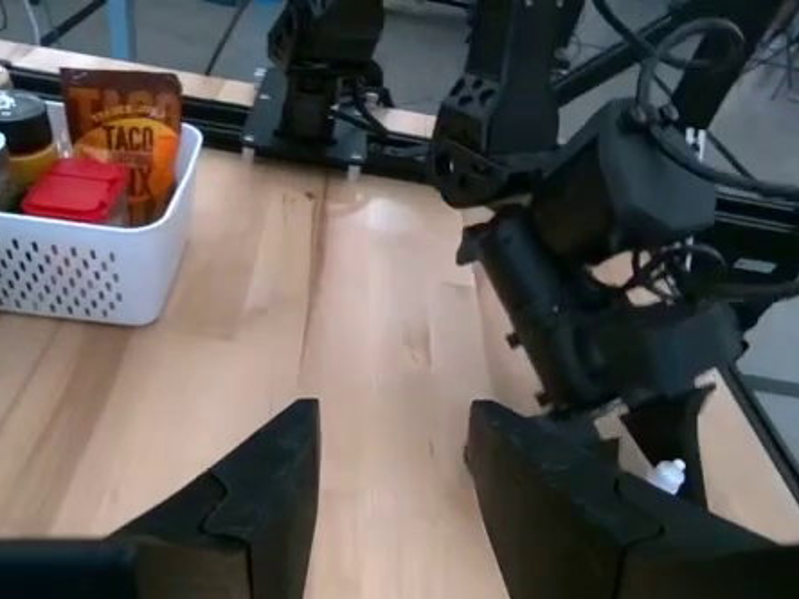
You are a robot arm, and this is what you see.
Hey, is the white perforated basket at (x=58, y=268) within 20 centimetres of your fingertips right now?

No.

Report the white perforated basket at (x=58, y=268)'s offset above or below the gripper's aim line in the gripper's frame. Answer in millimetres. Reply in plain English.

The up/down offset of the white perforated basket at (x=58, y=268) from the tool axis, in gripper coordinates, is 30 millimetres down.

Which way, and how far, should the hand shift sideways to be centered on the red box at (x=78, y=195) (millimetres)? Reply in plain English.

The lateral move that lines the hand up with the red box at (x=78, y=195) is 171 millimetres left.

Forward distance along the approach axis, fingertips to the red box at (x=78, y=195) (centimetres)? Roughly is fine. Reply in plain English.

Ignoring sideways offset, the red box at (x=78, y=195) is ahead of the fingertips along the gripper's pointing direction by 26 centimetres.

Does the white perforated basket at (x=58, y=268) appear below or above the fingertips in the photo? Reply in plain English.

The white perforated basket at (x=58, y=268) appears above the fingertips in the photo.

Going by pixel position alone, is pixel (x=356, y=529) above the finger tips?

No.

